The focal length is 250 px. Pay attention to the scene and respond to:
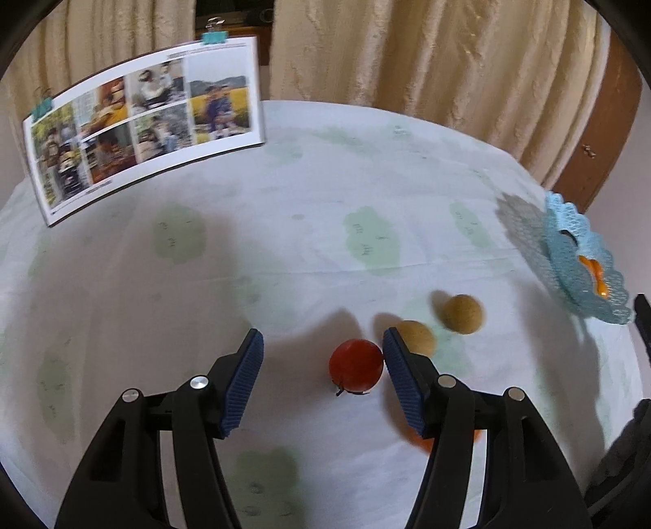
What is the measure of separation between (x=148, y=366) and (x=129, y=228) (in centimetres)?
13.0

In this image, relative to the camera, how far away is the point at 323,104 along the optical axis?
0.327m

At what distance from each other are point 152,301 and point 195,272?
37 millimetres

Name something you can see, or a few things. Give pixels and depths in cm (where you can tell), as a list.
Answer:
- photo calendar [143,126]: 18.1 cm
- orange fruit [423,442]
- white cloth-covered table [285,244]: 18.0 cm
- red tomato [356,365]: 11.1 cm

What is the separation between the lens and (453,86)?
47.6 cm

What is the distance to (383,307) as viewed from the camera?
159 millimetres

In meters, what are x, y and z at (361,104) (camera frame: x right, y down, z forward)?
(0.087, -0.376, 0.480)

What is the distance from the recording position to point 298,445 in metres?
0.102

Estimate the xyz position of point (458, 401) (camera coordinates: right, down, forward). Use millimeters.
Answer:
(43, 42, 63)

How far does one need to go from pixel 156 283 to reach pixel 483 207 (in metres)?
0.349

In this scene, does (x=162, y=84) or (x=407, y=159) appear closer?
(x=162, y=84)

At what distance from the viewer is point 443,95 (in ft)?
1.682

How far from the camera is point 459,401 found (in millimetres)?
63

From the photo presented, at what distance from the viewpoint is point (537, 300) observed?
181 millimetres

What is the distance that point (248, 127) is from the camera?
25.0 centimetres

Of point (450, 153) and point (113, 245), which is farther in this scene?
point (450, 153)

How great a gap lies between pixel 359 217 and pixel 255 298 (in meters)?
0.112

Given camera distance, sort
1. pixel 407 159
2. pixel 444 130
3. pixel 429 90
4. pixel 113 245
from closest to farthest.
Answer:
pixel 113 245 < pixel 407 159 < pixel 444 130 < pixel 429 90
